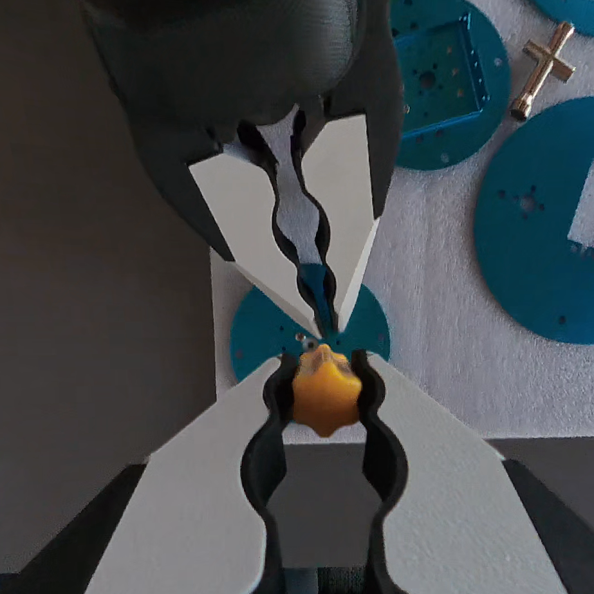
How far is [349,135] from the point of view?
194 mm

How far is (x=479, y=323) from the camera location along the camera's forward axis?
262 millimetres

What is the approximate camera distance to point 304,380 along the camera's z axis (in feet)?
0.396

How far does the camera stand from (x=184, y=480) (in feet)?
0.288

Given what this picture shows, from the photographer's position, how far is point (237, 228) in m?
0.208

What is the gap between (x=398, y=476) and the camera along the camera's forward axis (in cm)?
8.6

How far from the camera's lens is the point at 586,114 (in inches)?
10.60

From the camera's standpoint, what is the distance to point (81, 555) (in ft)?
0.239
